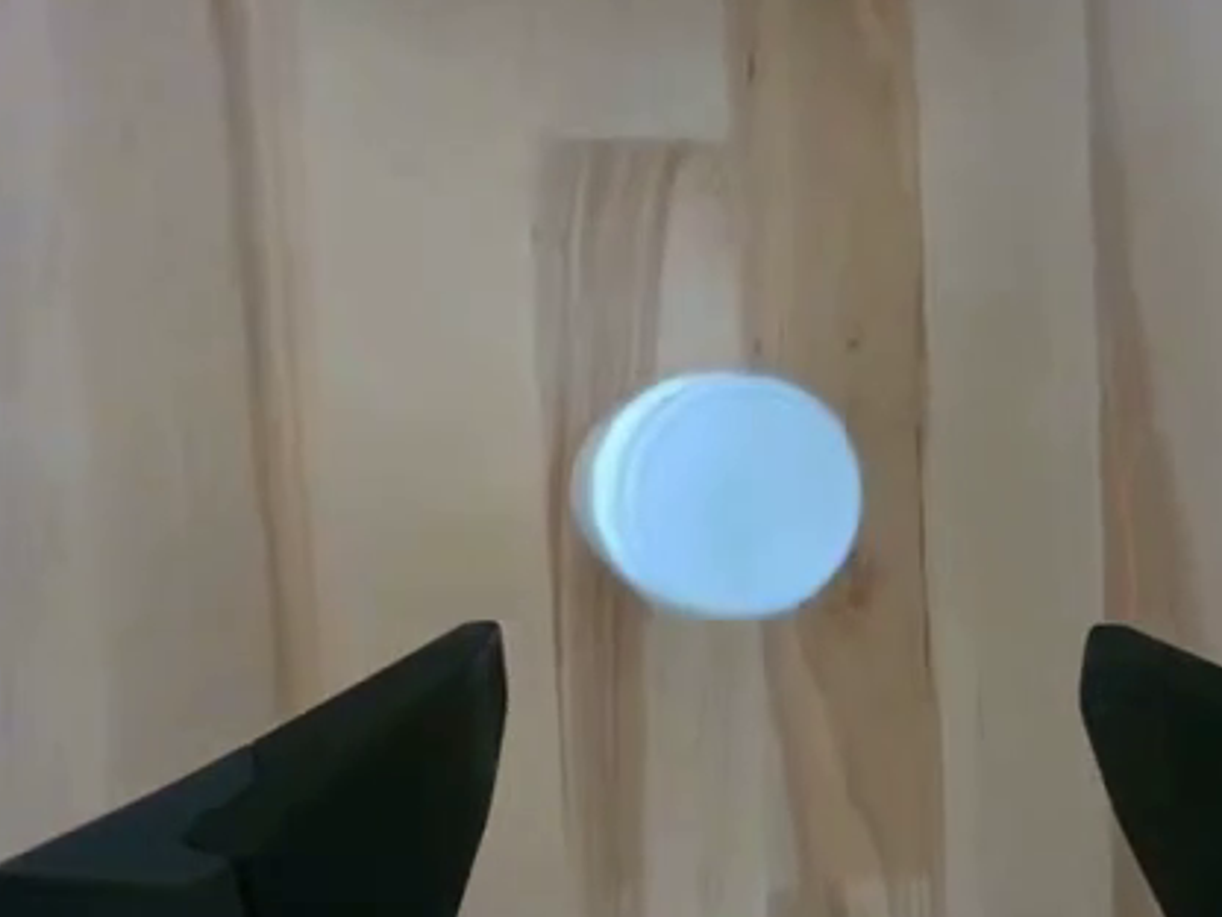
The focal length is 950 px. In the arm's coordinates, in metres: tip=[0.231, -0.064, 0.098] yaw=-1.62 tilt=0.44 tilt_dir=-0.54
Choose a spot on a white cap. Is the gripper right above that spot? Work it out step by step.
White cap: at (718, 492)
Where the gripper would land: (731, 635)
Error right in the image: about -0.002 m
Error up in the image: about 0.022 m
Image right, in the arm's axes = (cos(yaw), sin(yaw)) = (cos(-1.62), sin(-1.62)) = (-0.049, -0.999)
Image up, in the arm's axes = (-sin(yaw), cos(yaw)) = (0.999, -0.049)
Move = error right * image right + error up * image up = -0.002 * (-0.049, -0.999) + 0.022 * (0.999, -0.049) = (0.022, 0.001) m
Target = tip + move = (0.231, -0.064) + (0.022, 0.001) = (0.253, -0.063) m
Length of the move = sqrt(0.022^2 + 0.001^2) = 0.022 m
Lined up (within 0.02 m)? 0.022 >= 0.02, so no
